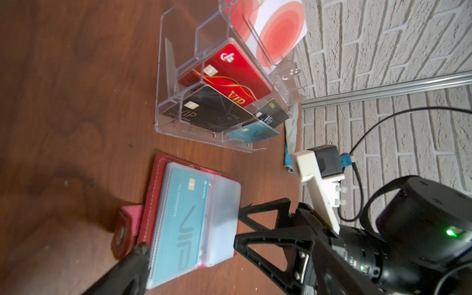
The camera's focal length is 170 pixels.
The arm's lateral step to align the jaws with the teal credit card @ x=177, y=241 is 1.9in left.
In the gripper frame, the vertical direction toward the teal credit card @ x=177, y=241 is down.
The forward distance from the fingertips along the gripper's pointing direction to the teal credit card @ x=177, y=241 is 1.7in.
